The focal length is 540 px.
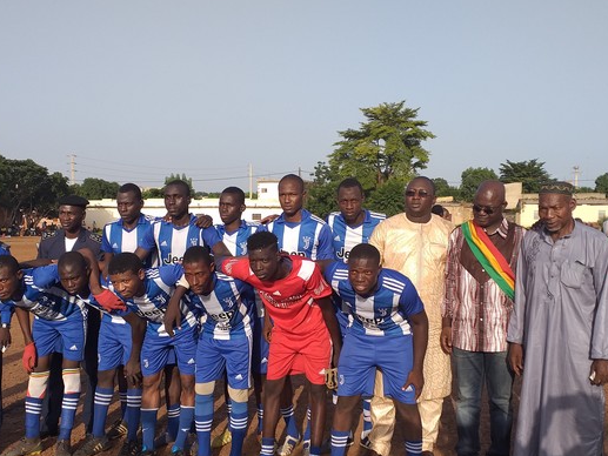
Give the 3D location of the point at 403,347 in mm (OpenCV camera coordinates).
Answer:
(785, 941, 4261)

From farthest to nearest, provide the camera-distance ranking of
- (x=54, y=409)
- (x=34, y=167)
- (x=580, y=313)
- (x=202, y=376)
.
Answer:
(x=34, y=167) > (x=54, y=409) > (x=202, y=376) > (x=580, y=313)

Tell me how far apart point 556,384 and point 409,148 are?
4208cm

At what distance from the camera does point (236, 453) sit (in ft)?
14.8

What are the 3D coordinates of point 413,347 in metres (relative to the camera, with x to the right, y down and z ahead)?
(0.86, 0.95, 4.29)

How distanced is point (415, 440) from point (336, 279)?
143cm

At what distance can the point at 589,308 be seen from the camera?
3.92 m

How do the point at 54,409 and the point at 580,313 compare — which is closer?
the point at 580,313

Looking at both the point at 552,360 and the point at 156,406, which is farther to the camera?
the point at 156,406

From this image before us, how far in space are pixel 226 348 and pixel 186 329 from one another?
1.52ft

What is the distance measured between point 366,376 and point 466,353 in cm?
83

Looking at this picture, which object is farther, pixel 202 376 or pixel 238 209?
pixel 238 209

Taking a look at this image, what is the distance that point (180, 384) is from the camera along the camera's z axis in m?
5.15

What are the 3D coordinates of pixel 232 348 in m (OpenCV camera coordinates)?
(-0.62, 1.04, 4.63)

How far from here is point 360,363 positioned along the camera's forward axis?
4.30 m

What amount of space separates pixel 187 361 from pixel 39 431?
5.50 ft

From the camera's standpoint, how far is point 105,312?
4900 millimetres

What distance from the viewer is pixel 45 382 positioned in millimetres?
5045

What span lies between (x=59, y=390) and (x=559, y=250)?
4914 mm

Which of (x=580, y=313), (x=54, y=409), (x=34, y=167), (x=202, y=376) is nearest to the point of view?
(x=580, y=313)

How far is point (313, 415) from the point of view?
4.51 m

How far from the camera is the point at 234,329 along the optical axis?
4.66 metres

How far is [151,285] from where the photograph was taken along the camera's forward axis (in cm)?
466
